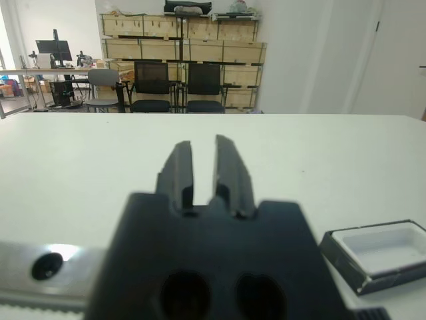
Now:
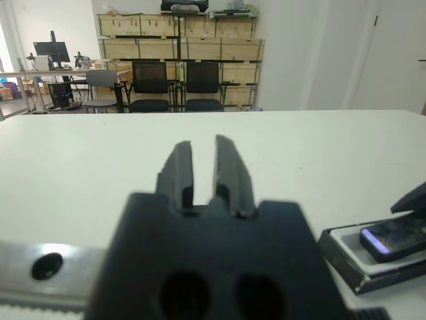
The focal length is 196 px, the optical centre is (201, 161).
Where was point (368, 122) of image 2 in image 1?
[369, 126]
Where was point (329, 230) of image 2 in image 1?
[331, 232]
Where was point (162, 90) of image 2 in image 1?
[163, 90]
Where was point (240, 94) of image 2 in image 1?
[241, 96]
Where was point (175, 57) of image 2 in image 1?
[177, 58]
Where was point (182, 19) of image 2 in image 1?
[184, 20]
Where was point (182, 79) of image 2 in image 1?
[183, 80]
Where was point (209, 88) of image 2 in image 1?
[210, 89]
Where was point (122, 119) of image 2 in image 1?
[124, 118]
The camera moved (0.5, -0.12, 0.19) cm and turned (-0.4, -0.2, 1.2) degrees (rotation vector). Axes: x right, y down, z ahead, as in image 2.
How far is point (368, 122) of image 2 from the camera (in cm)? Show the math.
Same point in image 1: (369, 126)
Lens distortion: small
Corrected for the turn = (369, 126) rotated by (0.4, 0.2, -1.2) degrees = (370, 121)
Parallax in x = 370 - 368 = 2 px, too small to triangulate
Depth by eye ≈ 56.2 cm
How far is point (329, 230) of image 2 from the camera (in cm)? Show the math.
Same point in image 1: (331, 232)
Lens distortion: small
Corrected for the turn = (331, 232) rotated by (0.4, 0.2, -1.2) degrees = (333, 228)
Parallax in x = 333 - 329 = 4 px, too small to triangulate
Depth by eye ≈ 17.8 cm
